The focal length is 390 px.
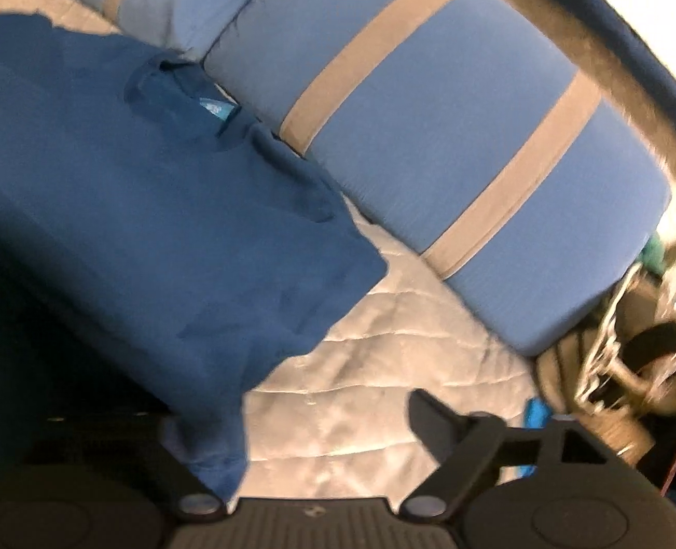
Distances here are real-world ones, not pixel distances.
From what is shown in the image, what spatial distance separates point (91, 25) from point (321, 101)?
37.2cm

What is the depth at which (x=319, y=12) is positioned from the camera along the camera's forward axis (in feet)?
1.243

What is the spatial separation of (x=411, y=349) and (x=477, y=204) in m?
0.187

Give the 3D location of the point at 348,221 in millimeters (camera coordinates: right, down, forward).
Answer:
(9, -46, 331)

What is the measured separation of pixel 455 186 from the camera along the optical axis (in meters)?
0.396

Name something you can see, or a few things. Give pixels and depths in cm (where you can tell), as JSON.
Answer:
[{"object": "light blue label", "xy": [215, 108], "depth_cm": 36.0}, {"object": "shirt", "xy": [132, 220]}, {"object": "pillows", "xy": [444, 122], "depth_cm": 38.0}, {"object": "bedspread", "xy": [392, 365], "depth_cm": 28.6}]

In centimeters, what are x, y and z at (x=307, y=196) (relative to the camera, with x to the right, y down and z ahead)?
(-2.5, -6.7, 32.5)

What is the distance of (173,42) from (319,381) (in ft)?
1.479

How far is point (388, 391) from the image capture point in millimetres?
268

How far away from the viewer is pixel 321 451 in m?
0.205

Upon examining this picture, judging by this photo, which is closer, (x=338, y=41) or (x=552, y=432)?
(x=552, y=432)

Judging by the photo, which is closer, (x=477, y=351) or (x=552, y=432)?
(x=552, y=432)

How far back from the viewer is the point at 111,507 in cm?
4.6

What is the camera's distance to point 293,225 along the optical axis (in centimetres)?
27.8

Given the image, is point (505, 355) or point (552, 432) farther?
point (505, 355)

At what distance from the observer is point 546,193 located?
0.374m

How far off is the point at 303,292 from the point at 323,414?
8.0 centimetres

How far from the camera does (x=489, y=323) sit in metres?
0.437
